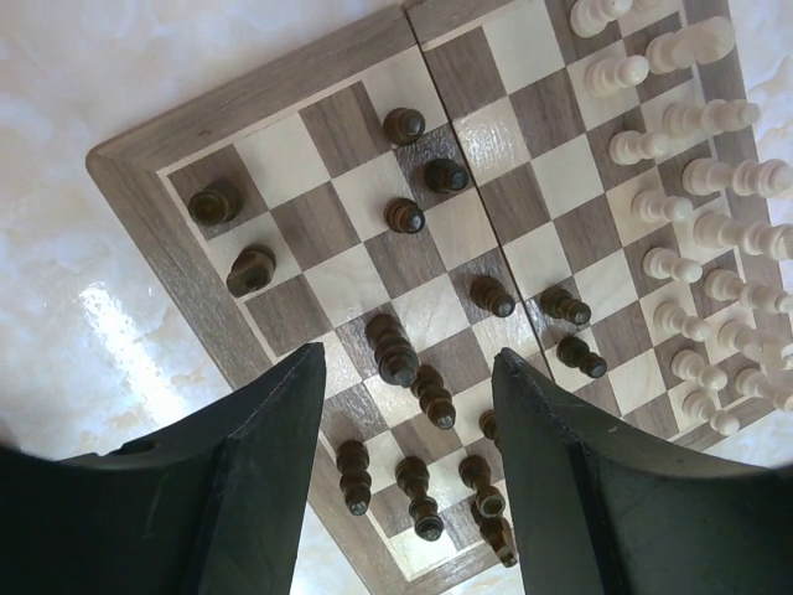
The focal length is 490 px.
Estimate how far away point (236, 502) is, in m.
0.076
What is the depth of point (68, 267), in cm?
22.3
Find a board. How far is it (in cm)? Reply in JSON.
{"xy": [491, 68], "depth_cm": 21.0}
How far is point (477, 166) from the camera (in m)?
0.219
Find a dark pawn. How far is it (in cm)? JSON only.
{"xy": [574, 353], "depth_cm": 24.2}
